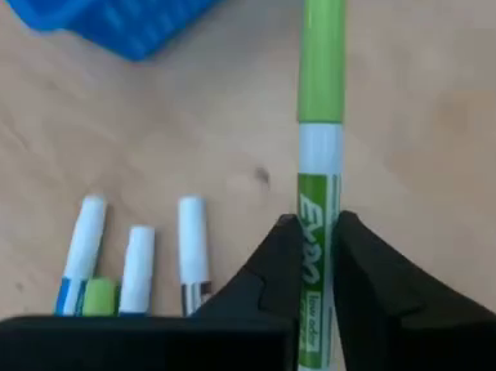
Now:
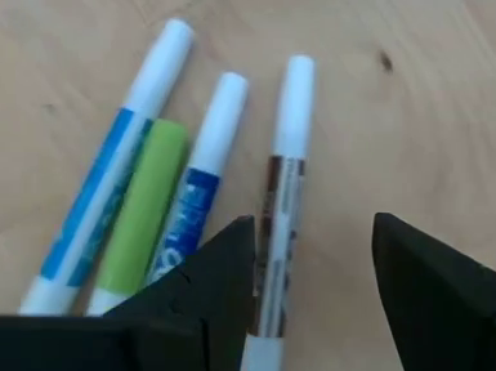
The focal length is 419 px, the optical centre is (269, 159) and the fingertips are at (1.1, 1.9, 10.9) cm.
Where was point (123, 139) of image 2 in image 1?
[66, 301]
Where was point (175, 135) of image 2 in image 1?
[105, 287]
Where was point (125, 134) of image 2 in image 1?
[68, 297]
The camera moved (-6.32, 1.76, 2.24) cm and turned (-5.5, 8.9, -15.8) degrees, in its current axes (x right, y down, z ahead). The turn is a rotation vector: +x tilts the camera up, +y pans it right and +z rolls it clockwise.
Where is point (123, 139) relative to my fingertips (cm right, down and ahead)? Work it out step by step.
In image 1: (66, 301)
Lens distortion: small
With the camera's turn undone = (66, 301) rotated by (5.5, -8.9, 15.8) degrees = (-44, 196)
Shift in x = -44 - 123 = -167 px
Pixels from centre = -44 - 269 = -313 px
Depth = (focal length × move right - pixels from centre × move ahead) / shift = (419 × (-6.32) - (-313) × 2.24) / (-167) = (-2648.08 - (-701.12)) / (-167) = -1946.96 / (-167) = 11.7 cm
Right of the camera = (x - centre x) × depth / focal length = (123 - 269) × 11.7 / 419 = -4.1 cm
Down from the camera = (y - centre y) × depth / focal length = (139 - 159) × 11.7 / 419 = -0.6 cm
From the fingertips = (right, down, depth) - fingertips = (-4.1, -0.6, 11.7) - (1.1, 1.9, 10.9) = (-5.2, -2.5, 0.8) cm
If I closed now, would that point be between the fingertips? no
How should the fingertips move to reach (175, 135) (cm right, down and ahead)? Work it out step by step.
In image 1: (105, 287)
Lens distortion: small
With the camera's turn undone = (105, 287) rotated by (5.5, -8.9, 15.8) degrees = (3, 192)
Shift in x = 3 - 175 = -172 px
Pixels from centre = 3 - 269 = -266 px
Depth = (focal length × move right - pixels from centre × move ahead) / shift = (419 × (-6.32) - (-266) × 2.24) / (-172) = (-2648.08 - (-595.84)) / (-172) = -2052.24 / (-172) = 11.9 cm
Right of the camera = (x - centre x) × depth / focal length = (175 - 269) × 11.9 / 419 = -2.7 cm
Down from the camera = (y - centre y) × depth / focal length = (135 - 159) × 11.9 / 419 = -0.7 cm
From the fingertips = (right, down, depth) - fingertips = (-2.7, -0.7, 11.9) - (1.1, 1.9, 10.9) = (-3.8, -2.6, 1.0) cm
If I closed now, would that point be between the fingertips? no
